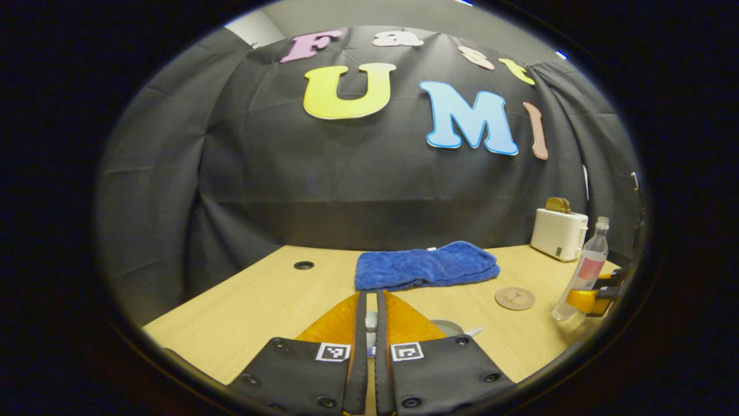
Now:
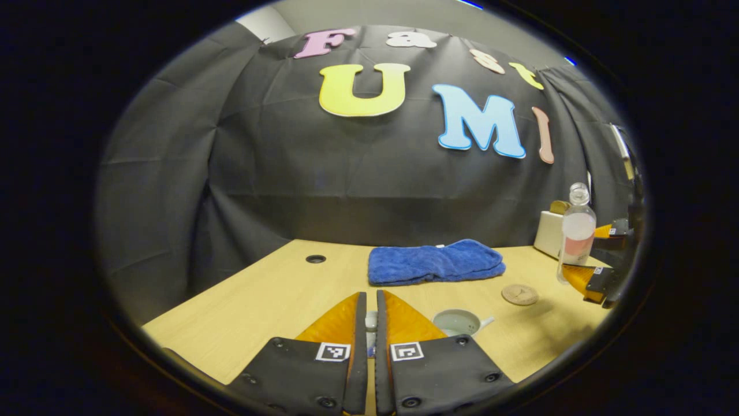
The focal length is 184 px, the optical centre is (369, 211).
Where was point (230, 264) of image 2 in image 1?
[222, 270]
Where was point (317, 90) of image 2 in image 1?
[302, 93]
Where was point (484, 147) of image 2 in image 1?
[474, 144]
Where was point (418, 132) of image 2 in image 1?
[405, 132]
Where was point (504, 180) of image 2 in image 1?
[497, 178]
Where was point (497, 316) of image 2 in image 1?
[490, 322]
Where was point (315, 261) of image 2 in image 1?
[303, 267]
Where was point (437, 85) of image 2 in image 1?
[425, 82]
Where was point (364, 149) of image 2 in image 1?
[350, 152]
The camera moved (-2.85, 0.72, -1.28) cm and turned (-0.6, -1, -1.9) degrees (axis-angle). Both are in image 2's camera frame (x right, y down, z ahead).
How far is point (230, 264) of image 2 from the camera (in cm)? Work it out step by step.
Same point in image 1: (222, 270)
Lens distortion: too large to triangulate
Depth: about 64.8 cm
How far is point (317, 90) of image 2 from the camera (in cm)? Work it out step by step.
Same point in image 1: (302, 93)
Lens distortion: too large to triangulate
Depth: about 54.5 cm
